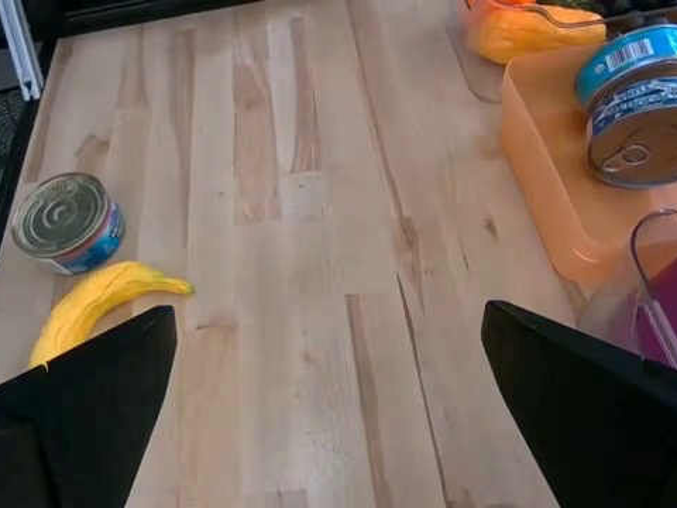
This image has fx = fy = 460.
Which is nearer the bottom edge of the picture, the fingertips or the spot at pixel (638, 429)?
The spot at pixel (638, 429) is closer to the bottom edge than the fingertips.
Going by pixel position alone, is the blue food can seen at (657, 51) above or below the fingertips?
The blue food can seen at (657, 51) appears above the fingertips in the picture.
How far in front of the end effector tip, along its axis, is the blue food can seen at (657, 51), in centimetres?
Around 27 cm forward.
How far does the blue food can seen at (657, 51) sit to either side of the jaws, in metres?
About 0.26 m right, I think.
